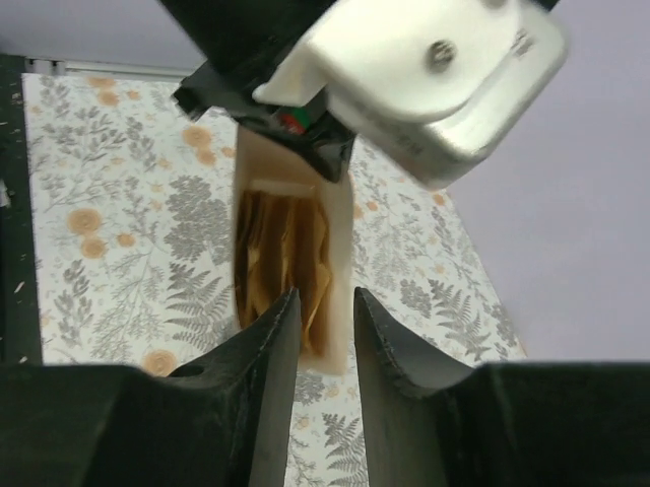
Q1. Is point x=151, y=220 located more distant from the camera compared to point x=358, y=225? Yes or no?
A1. No

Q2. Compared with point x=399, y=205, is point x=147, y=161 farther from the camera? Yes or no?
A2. No

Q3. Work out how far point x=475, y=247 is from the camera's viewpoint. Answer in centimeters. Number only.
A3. 77.8

